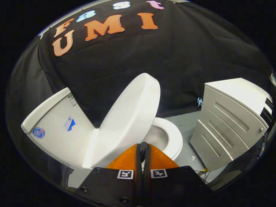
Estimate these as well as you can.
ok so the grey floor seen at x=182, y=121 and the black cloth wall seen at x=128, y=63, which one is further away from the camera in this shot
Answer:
grey floor
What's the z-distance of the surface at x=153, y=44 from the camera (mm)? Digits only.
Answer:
794
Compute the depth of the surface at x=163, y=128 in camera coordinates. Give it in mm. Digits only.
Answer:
465
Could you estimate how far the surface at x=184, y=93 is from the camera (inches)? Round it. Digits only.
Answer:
45
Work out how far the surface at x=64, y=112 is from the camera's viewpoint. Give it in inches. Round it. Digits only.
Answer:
14
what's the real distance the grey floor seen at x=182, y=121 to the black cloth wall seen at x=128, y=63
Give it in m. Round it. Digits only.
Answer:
1.05
